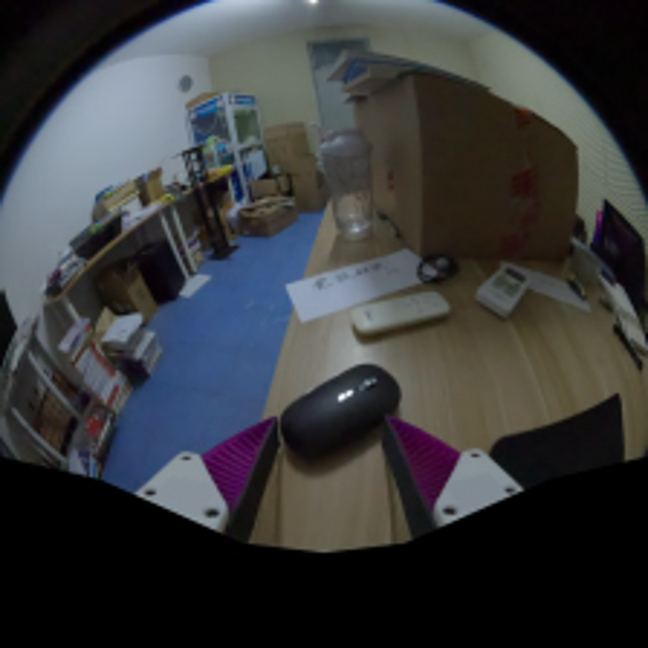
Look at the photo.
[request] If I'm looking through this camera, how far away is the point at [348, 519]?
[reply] Its depth is about 6 in.
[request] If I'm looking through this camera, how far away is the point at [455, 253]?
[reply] Its depth is about 14 in.
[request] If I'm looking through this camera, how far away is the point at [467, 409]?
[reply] Its depth is about 8 in.
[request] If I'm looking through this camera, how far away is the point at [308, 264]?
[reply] Its depth is about 16 in.
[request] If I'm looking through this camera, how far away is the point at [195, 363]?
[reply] Its depth is about 51 in.
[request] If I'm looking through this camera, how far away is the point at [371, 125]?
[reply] Its depth is about 16 in.
